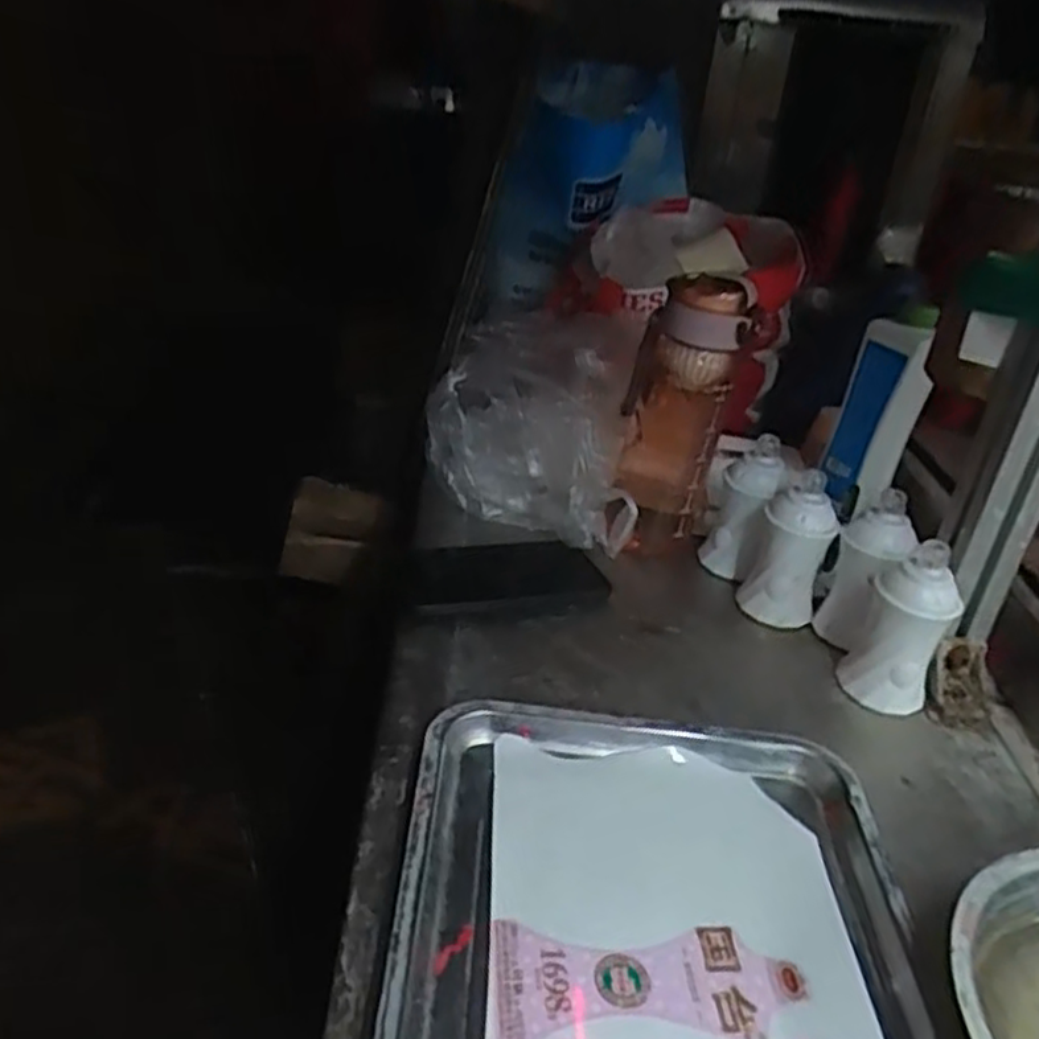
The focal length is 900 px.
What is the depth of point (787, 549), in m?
0.671
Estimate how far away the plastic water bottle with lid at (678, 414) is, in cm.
72.4
